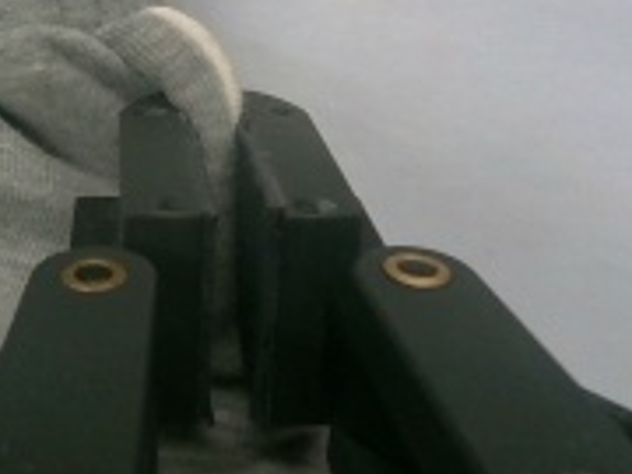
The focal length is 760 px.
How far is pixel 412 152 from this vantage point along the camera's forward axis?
122mm

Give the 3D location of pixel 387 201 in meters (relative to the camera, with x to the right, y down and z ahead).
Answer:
(0.010, -0.005, 0.118)

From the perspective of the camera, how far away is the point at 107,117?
11.4 cm

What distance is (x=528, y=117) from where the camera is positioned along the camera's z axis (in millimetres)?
127

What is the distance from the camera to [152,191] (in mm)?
84

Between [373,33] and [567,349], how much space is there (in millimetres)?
56

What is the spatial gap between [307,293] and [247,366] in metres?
0.016

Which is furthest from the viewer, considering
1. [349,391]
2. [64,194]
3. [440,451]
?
[64,194]

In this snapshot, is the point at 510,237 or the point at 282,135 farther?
the point at 510,237

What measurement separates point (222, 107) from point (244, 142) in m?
0.010

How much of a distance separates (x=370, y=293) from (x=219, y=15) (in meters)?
0.066

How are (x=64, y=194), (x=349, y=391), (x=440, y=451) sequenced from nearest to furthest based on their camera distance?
(x=440, y=451) → (x=349, y=391) → (x=64, y=194)

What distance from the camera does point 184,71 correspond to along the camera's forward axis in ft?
0.350

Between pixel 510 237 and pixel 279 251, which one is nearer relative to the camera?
pixel 279 251

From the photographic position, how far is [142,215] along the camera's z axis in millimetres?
80

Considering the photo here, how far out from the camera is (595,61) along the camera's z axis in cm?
13.2

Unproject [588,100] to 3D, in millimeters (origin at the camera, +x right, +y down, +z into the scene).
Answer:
(41, -22, 129)

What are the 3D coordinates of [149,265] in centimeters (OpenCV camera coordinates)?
(-1.7, 0.3, 7.6)

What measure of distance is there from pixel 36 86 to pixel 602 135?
88 millimetres

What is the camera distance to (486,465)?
5.8 centimetres

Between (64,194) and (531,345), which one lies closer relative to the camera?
(531,345)

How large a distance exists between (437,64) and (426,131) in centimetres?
1.3

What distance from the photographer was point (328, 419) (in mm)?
89
